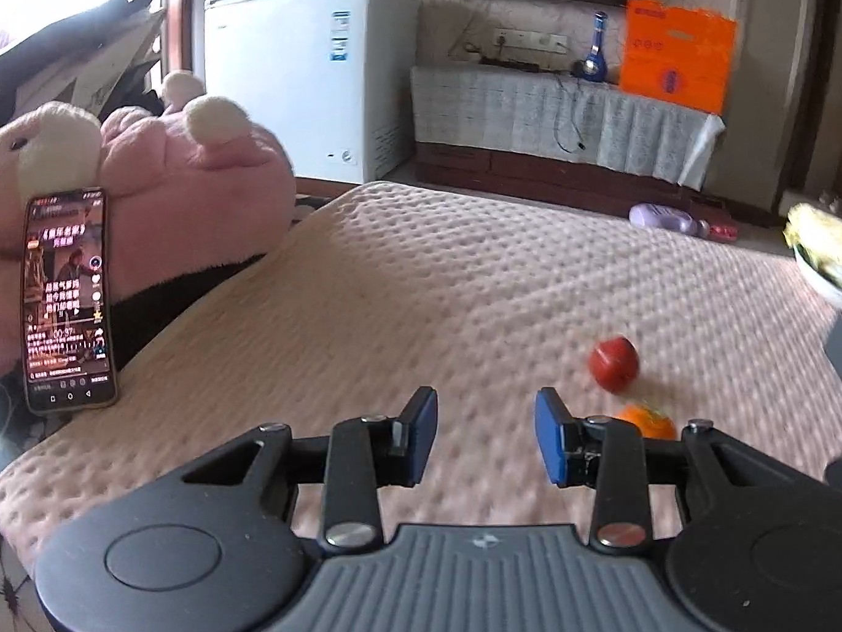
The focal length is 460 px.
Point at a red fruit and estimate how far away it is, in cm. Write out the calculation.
Location: (612, 364)
Edges: (596, 381), (632, 345)
Apparent span = √((632 − 596)² + (381 − 345)²) = 51 px
True span ≈ 3.4 cm
Depth = focal length × true span / apparent span = 460 × 3.4 / 51 = 30.7 cm
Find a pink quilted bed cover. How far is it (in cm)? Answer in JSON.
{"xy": [397, 289], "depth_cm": 37.3}
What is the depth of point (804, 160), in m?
2.79
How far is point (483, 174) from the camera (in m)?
1.86
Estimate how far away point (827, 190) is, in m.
2.80
